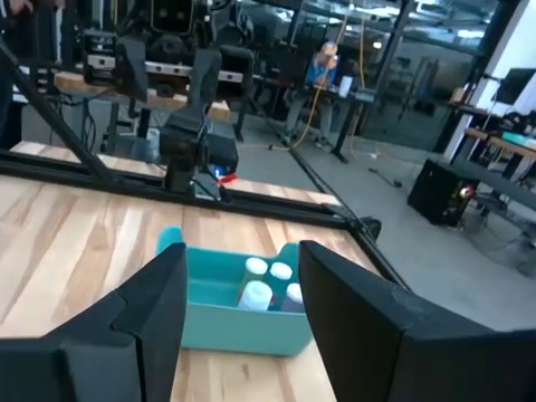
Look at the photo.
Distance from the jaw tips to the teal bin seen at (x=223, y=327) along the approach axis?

7.9 inches.

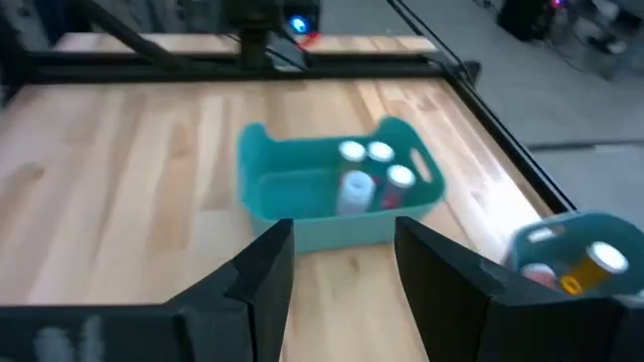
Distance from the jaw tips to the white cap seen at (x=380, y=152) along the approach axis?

10.4 inches.

